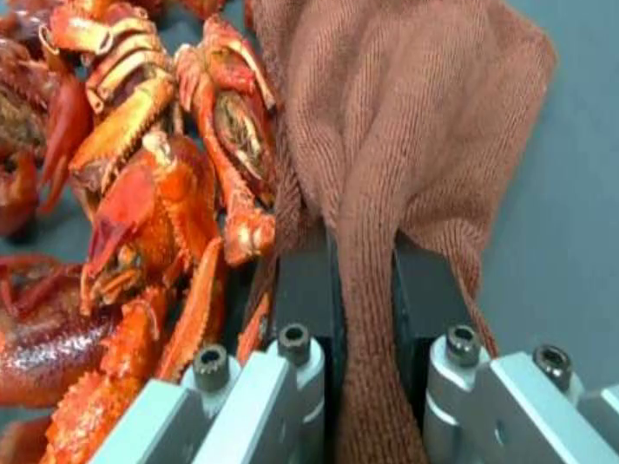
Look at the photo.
Question: Would you say the towel at x=395, y=88 is behind pixel x=526, y=383, depth-wise, from the camera's view? Yes or no?
Answer: Yes

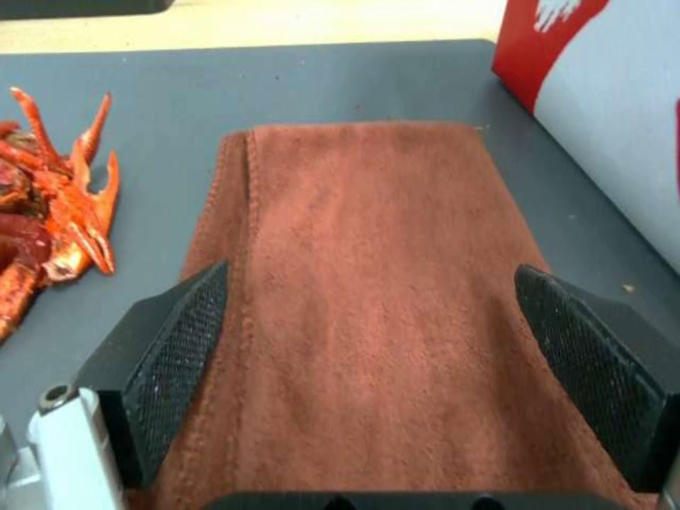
Question: Would you say the folded rust-red towel at x=368, y=298 is behind pixel x=387, y=390, depth-wise, from the camera's view? Yes or no?
Answer: Yes

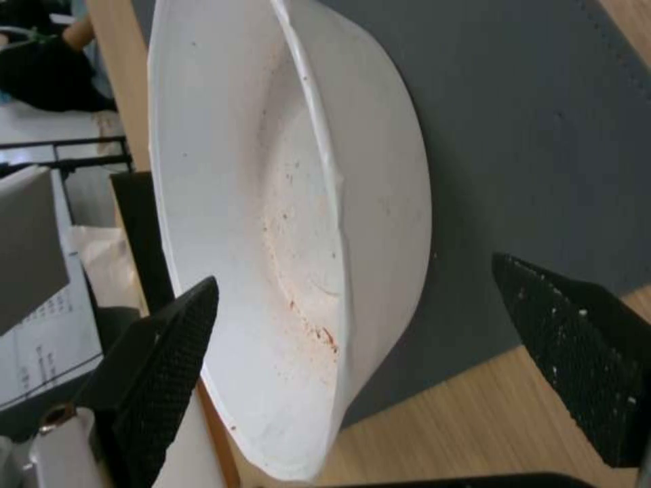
Question: Would you say pixel x=518, y=457 is behind pixel x=126, y=421, depth-wise, from the camera's view? Yes or no?
Answer: Yes

